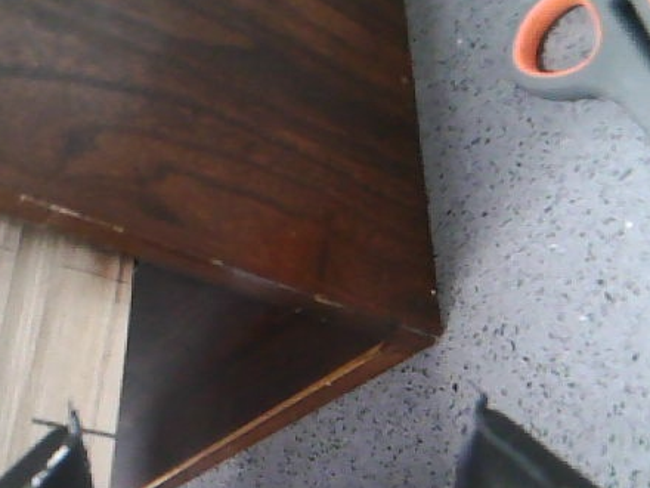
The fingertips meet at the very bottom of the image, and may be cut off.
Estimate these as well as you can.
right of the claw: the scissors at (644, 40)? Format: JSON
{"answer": true}

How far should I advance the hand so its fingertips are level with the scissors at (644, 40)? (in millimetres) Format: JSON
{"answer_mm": 126}

